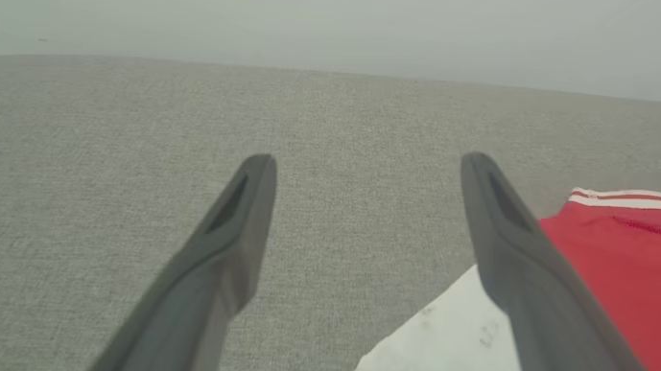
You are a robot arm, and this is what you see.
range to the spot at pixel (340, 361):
22.6 centimetres.
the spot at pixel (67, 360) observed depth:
22.6 centimetres.
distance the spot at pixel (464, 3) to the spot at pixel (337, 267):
44.7 centimetres.
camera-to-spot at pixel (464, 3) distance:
57.1 centimetres.
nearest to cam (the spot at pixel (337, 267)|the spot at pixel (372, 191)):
The spot at pixel (337, 267).
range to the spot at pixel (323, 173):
32.6 centimetres.
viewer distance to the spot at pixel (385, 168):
33.2 centimetres.
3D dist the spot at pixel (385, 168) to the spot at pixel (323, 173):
4.4 centimetres.
